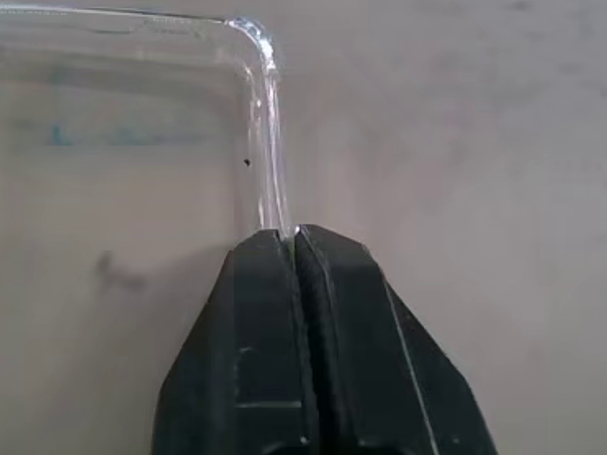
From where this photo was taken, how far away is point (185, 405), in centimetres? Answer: It's roughly 6.1 cm from the lens.
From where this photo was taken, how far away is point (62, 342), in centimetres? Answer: It's roughly 9.0 cm from the lens.
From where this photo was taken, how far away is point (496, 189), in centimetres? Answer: It's roughly 12.5 cm from the lens.
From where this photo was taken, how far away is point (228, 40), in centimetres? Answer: It's roughly 12.2 cm from the lens.
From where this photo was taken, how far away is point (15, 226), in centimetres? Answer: It's roughly 9.6 cm from the lens.
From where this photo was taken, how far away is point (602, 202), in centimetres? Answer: It's roughly 13.2 cm from the lens.
